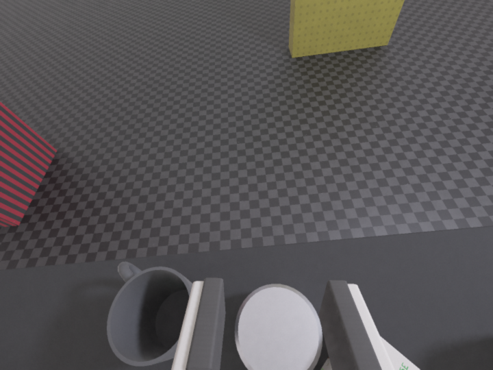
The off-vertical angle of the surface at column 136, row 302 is 3°.
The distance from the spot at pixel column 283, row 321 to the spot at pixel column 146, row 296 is 0.15 m.
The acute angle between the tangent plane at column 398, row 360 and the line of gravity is 90°.
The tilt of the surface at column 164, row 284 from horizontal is 86°.
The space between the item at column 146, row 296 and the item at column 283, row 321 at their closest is 0.03 m.
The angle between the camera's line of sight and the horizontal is 56°.
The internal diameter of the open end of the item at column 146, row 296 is 0.07 m.
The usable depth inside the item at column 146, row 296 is 0.08 m.
